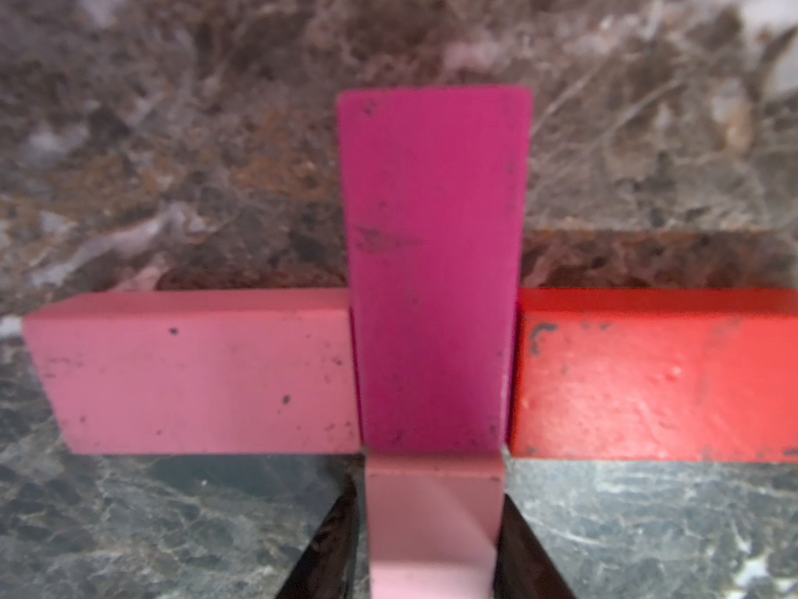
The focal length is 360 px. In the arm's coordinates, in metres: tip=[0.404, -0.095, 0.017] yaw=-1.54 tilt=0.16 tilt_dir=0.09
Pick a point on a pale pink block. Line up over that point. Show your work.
Pale pink block: at (433, 554)
Where the gripper would land: (421, 512)
Error right in the image ≈ 0.002 m
Error up in the image ≈ 0.006 m (as if seen from straight overhead; perspective puts the point's pixel below the landing spot)
Image right, in the arm's axes = (cos(yaw), sin(yaw)) = (cos(-1.54), sin(-1.54)) = (0.031, -1.000)
Image up, in the arm's axes = (-sin(yaw), cos(yaw)) = (1.000, 0.031)
Move = error right · image right + error up · image up = 0.002 · (0.031, -1.000) + 0.006 · (1.000, 0.031) = (0.006, -0.002) m
New position = tip + move = (0.404, -0.095) + (0.006, -0.002) = (0.410, -0.097) m
Distance to move = √(0.006² + (-0.002)²) = 0.006 m
Already lined up (within 0.02 m)? 0.006 < 0.02, so yes
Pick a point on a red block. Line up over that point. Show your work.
Red block: at (681, 382)
Where the gripper would land: (421, 512)
Error right in the image ≈ 0.048 m
Error up in the image ≈ 0.046 m
Image right, in the arm's axes = (cos(yaw), sin(yaw)) = (cos(-1.54), sin(-1.54)) = (0.031, -1.000)
Image up, in the arm's axes = (-sin(yaw), cos(yaw)) = (1.000, 0.031)
Move = error right · image right + error up · image up = 0.048 · (0.031, -1.000) + 0.046 · (1.000, 0.031) = (0.047, -0.047) m
New position = tip + move = (0.404, -0.095) + (0.047, -0.047) = (0.451, -0.142) m
Distance to move = √(0.047² + (-0.047)²) = 0.066 m
Already lined up (within 0.02 m)? 0.066 ≥ 0.02, so no
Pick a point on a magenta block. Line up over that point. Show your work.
Magenta block: at (433, 266)
Where the gripper would land: (421, 512)
Error right in the image ≈ 0.002 m
Error up in the image ≈ 0.066 m
Image right, in the arm's axes = (cos(yaw), sin(yaw)) = (cos(-1.54), sin(-1.54)) = (0.031, -1.000)
Image up, in the arm's axes = (-sin(yaw), cos(yaw)) = (1.000, 0.031)
Move = error right · image right + error up · image up = 0.002 · (0.031, -1.000) + 0.066 · (1.000, 0.031) = (0.066, 0.000) m
New position = tip + move = (0.404, -0.095) + (0.066, 0.000) = (0.470, -0.095) m
Distance to move = √(0.066² + 0.000²) = 0.066 m
Already lined up (within 0.02 m)? 0.066 ≥ 0.02, so no
